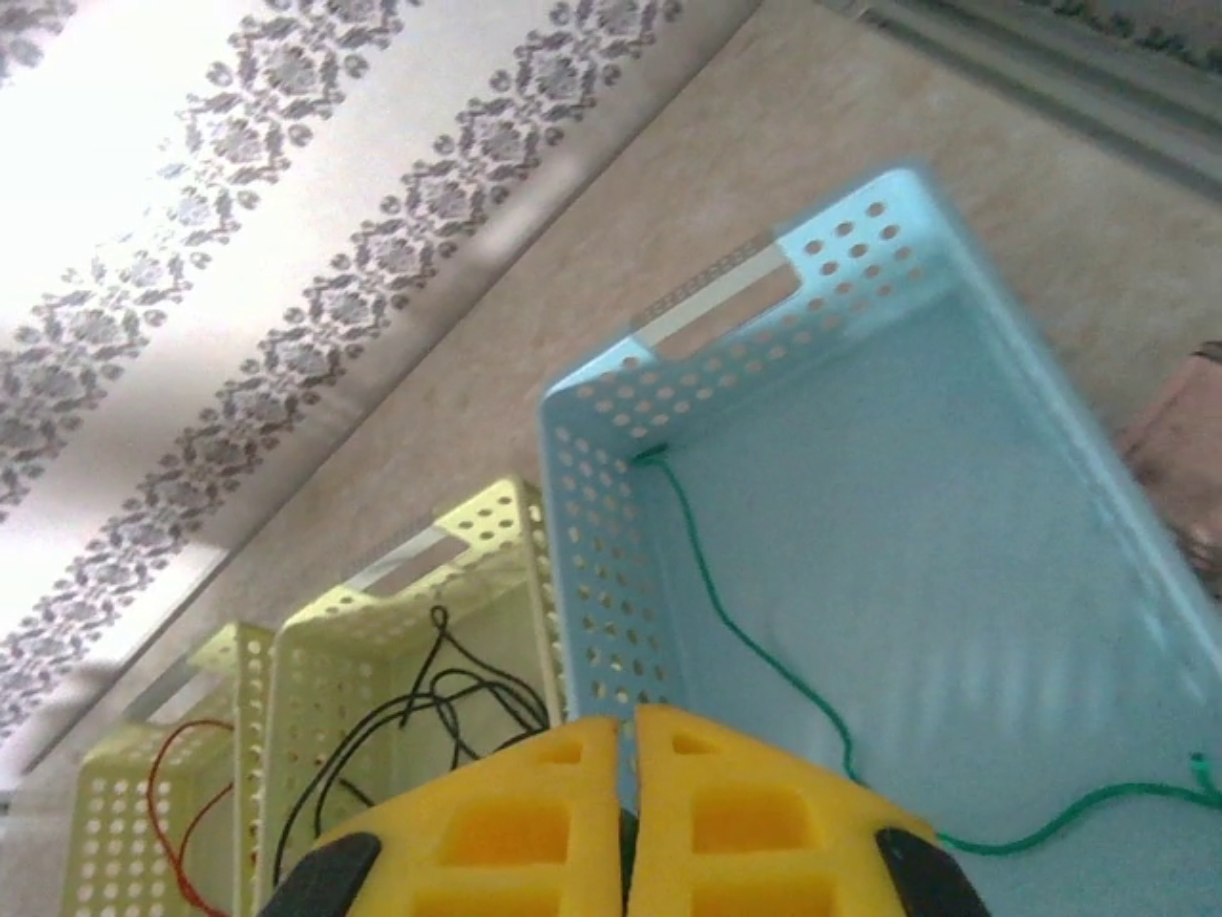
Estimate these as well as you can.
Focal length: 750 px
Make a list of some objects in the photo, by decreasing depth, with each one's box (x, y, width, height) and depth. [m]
- yellow plastic basket: [61, 625, 212, 292]; 0.530 m
- white patterned curtain: [0, 0, 756, 793]; 0.529 m
- yellow plastic basket: [258, 478, 305, 424]; 0.488 m
- black cord: [273, 606, 275, 280]; 0.425 m
- light blue plastic basket: [542, 168, 680, 749]; 0.339 m

